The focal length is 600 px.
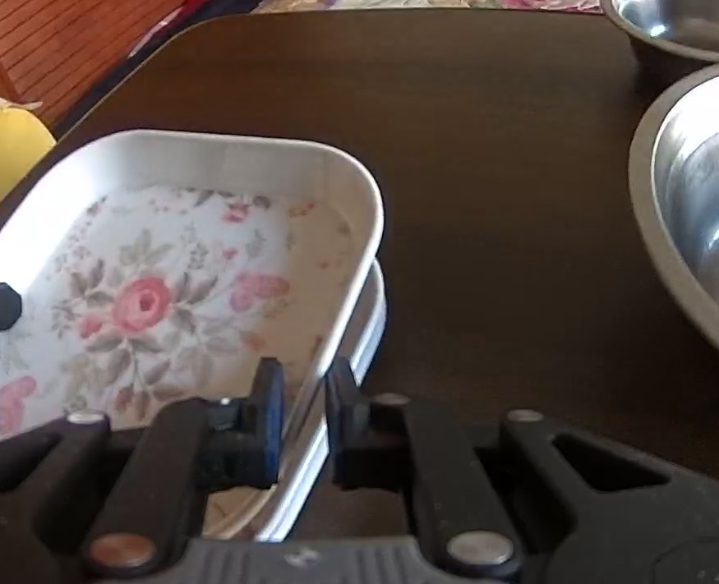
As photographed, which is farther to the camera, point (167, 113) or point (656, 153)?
point (167, 113)

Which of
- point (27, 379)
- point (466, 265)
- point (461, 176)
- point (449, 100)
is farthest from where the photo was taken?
point (449, 100)

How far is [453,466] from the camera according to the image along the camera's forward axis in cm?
7.8

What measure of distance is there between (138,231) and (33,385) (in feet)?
0.21

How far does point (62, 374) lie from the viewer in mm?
174

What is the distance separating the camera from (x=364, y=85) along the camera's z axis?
35.2cm

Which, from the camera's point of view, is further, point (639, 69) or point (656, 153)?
point (639, 69)

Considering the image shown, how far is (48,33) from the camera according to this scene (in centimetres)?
81.6

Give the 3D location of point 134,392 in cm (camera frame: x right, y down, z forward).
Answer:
(-6.5, 3.0, 16.8)

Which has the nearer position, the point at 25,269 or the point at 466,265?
the point at 25,269

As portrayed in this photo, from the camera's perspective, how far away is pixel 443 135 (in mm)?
304

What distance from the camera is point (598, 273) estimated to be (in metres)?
0.23

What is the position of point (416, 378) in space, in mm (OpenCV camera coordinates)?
(20, 31, 214)

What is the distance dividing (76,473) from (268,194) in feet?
0.44

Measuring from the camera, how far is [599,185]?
0.840 feet

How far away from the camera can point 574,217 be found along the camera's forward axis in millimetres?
248

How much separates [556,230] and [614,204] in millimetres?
31

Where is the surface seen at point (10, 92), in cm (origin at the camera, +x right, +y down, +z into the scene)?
(-52.9, -29.5, 77.8)

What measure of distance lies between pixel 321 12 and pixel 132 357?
363 millimetres

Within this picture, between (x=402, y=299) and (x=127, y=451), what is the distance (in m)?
0.17

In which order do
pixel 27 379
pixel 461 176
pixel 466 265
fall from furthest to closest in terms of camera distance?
pixel 461 176, pixel 466 265, pixel 27 379

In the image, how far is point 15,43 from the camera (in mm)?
768

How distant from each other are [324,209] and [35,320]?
0.347ft
